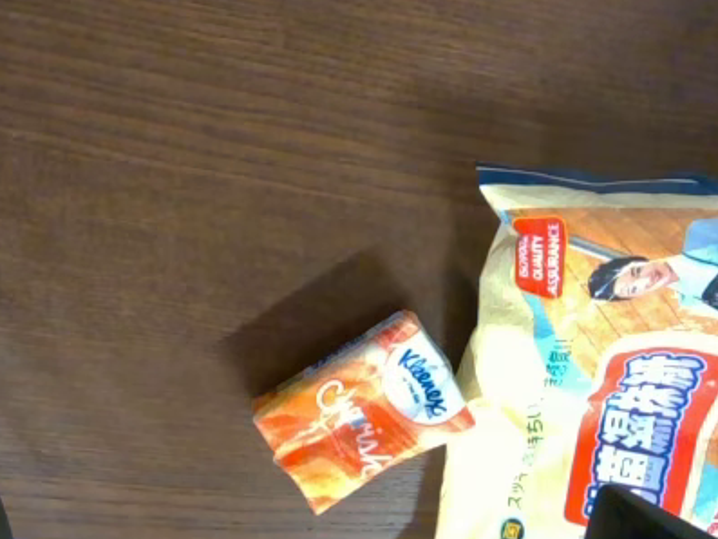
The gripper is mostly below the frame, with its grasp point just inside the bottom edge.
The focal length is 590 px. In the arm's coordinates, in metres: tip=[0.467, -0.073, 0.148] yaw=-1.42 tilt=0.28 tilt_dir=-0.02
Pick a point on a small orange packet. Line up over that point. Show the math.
Small orange packet: pixel (371, 406)
Going straight down, the gripper lands at: (283, 327)
Error right in the image ≈ 0.034 m
Error up in the image ≈ -0.024 m
Image right, in the arm's axes = (cos(yaw), sin(yaw)) = (cos(-1.42), sin(-1.42)) = (0.150, -0.989)
Image up, in the arm's axes = (-sin(yaw), cos(yaw)) = (0.989, 0.150)
Move = error right · image right + error up · image up = 0.034 · (0.150, -0.989) + (-0.024) · (0.989, 0.150) = (-0.019, -0.037) m
Target = tip + move = (0.467, -0.073) + (-0.019, -0.037) = (0.448, -0.110) m
Distance to move = √((-0.019)² + (-0.037)²) = 0.042 m
Already lined up (within 0.02 m)? 0.042 ≥ 0.02, so no
